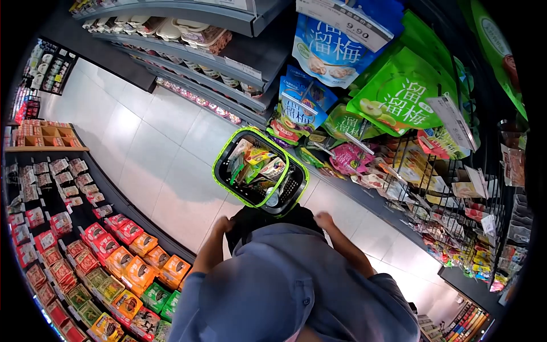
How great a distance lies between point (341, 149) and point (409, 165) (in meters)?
0.381

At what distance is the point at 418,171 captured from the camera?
493 millimetres

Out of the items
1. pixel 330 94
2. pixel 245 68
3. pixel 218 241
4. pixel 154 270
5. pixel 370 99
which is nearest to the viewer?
pixel 370 99

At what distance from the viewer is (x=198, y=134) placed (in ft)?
4.479

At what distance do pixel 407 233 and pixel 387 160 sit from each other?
1.154 m

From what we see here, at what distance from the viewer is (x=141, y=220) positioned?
1304 mm

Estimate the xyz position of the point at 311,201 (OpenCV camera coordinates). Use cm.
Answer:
(34.1, 25.9, 145.0)

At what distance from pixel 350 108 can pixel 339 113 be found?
0.134 m

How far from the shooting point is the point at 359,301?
0.189 m

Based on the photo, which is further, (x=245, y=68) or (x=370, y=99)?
(x=245, y=68)

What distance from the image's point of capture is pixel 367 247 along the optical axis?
1482 mm

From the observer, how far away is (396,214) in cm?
117.0

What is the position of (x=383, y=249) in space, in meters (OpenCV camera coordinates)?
(1.176, 0.821, 1.433)

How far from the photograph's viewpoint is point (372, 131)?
50.0cm

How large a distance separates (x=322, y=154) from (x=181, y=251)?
1.427 metres

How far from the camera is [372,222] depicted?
4.524 ft

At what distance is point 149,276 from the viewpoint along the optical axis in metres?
0.892

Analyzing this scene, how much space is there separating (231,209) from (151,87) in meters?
1.406

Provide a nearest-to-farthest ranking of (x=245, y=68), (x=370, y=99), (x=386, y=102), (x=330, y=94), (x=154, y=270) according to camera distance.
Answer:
(x=386, y=102), (x=370, y=99), (x=245, y=68), (x=330, y=94), (x=154, y=270)

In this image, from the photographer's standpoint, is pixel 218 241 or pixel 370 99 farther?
pixel 218 241

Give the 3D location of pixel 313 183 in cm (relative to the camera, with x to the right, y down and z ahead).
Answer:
(35.0, 9.7, 141.3)

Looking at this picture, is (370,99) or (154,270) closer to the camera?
(370,99)

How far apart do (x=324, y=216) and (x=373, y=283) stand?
1.473ft
